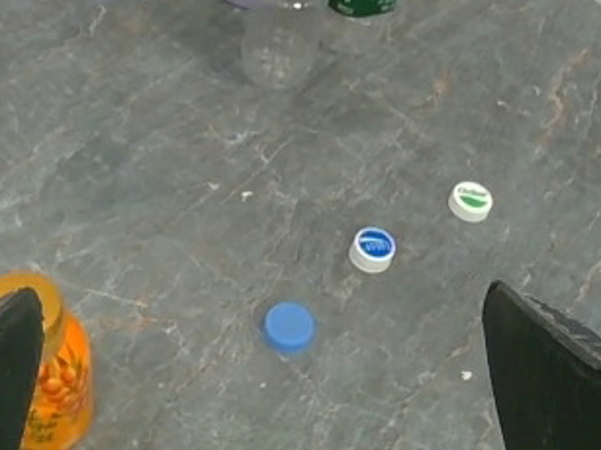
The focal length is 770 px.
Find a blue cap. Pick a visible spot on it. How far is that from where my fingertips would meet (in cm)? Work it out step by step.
Where the fingertips would meet: pixel (263, 305), depth ~ 14.9 cm
Blue cap: pixel (288, 323), depth ~ 49.9 cm
Forward = object depth - fingertip depth = 49.9 - 14.9 = 35.0 cm
Right of the fingertips ~ 1.3 cm
Down from the fingertips ~ 5.5 cm
Distance = sqrt(forward**2 + right**2 + down**2) = sqrt(35.0**2 + 1.3**2 + 5.5**2) = 35.5 cm
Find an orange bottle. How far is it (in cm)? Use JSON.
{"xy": [61, 404], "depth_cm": 38.5}
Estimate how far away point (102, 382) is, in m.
0.464
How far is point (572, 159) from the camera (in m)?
0.659
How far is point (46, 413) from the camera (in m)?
0.385
